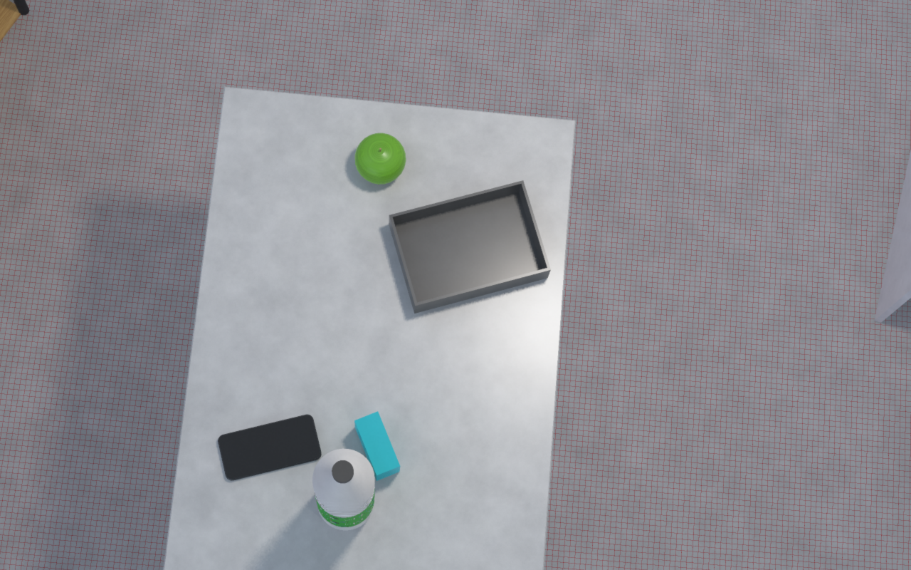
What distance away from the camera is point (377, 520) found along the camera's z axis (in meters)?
2.688

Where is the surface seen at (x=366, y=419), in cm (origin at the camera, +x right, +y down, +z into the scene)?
(-13.5, 20.5, 267.0)

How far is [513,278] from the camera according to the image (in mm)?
2744

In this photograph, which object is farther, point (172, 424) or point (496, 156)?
point (172, 424)

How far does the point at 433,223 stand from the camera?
2.811 m

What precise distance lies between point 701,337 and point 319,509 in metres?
1.121

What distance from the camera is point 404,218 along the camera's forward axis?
2.787 m

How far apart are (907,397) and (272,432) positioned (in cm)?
140.1

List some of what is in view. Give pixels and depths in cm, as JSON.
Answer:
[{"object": "bin", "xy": [469, 246], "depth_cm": 280.4}, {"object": "block", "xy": [377, 445], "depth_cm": 266.1}]

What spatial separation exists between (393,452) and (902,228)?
4.364ft

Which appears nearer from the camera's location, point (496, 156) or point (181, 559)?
point (181, 559)

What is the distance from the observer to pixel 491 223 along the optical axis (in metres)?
2.815

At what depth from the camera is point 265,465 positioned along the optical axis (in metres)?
2.693

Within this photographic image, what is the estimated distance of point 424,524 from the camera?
2.690m

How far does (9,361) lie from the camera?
133.84 inches

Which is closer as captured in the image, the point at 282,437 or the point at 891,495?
the point at 282,437

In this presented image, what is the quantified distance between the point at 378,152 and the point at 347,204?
10.9cm

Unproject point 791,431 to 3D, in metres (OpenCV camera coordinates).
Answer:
(0.661, 0.288, 3.437)
